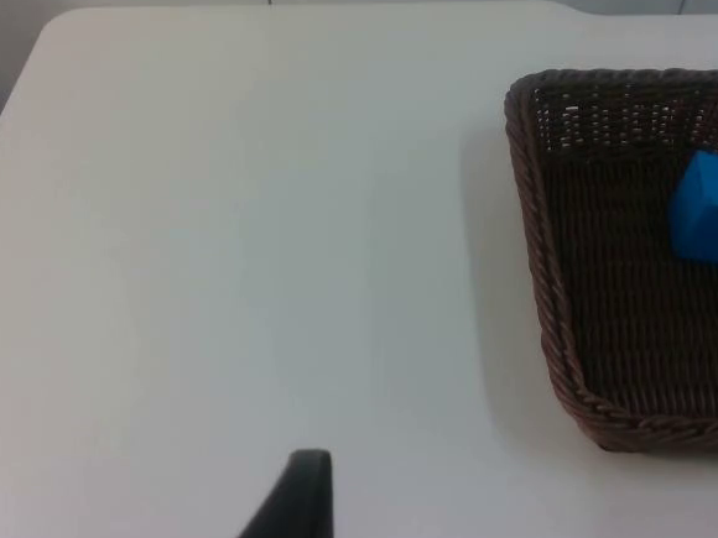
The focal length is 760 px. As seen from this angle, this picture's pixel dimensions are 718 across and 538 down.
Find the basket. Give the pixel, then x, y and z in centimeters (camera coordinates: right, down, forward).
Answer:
(535, 254), at (10.2, -0.8, 43.9)

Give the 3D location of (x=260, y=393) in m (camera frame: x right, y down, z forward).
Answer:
(-0.059, 0.075, 0.455)

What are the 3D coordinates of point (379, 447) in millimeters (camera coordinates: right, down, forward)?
(12, 102, 431)

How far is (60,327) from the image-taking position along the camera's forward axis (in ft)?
1.606

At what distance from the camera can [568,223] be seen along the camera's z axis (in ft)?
1.742

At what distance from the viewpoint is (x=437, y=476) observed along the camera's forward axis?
0.419m

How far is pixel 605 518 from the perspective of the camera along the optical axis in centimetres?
40.3

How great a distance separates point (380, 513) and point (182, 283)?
20.8 centimetres

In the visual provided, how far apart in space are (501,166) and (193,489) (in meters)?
0.331

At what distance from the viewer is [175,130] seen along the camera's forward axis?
61.9cm

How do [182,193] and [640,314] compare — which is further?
[182,193]

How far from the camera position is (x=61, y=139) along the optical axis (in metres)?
0.614

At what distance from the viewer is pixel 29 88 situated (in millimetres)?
659

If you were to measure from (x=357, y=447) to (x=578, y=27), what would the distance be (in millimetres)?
473

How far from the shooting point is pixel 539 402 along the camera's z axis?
44.9 centimetres

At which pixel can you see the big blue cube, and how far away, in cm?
[709, 210], 46.9 cm

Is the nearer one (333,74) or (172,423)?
(172,423)

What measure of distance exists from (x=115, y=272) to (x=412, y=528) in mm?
265

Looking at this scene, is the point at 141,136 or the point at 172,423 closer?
the point at 172,423
